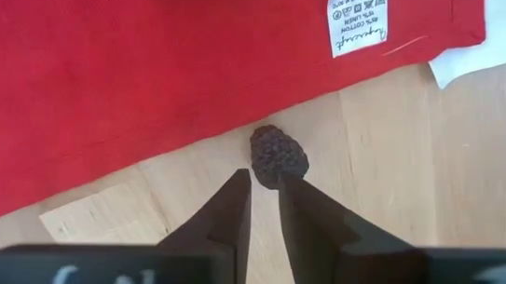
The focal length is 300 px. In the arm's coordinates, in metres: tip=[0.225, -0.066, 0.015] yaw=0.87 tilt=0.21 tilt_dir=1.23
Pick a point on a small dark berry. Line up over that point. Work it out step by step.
Small dark berry: at (278, 155)
Spot straight below the gripper: (256, 174)
Gap right in the image: about 0.009 m
Gap up in the image: about 0.008 m
Image right, in the arm's axes = (cos(yaw), sin(yaw)) = (cos(0.87), sin(0.87)) = (0.645, 0.764)
Image up, in the arm's axes = (-sin(yaw), cos(yaw)) = (-0.764, 0.645)
Move = gap right * image right + gap up * image up = 0.009 * (0.645, 0.764) + 0.008 * (-0.764, 0.645) = (0.000, 0.012) m
Target = tip + move = (0.225, -0.066) + (0.000, 0.012) = (0.225, -0.054) m
Length of the move = sqrt(0.000^2 + 0.012^2) = 0.012 m
Lined up to begin with (within 0.02 m)? 0.012 < 0.02, so yes
